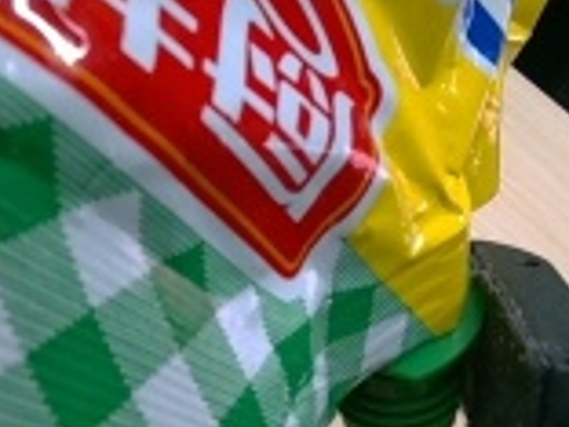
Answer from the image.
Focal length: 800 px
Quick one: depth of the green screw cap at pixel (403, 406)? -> Approx. 9.4 cm
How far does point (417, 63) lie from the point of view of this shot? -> Approx. 7.7 cm
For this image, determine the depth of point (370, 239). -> Approx. 7.5 cm
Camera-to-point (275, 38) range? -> Approx. 6.3 cm
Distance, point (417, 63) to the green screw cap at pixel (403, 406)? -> Approx. 4.2 cm
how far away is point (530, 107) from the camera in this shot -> Approx. 52.3 cm
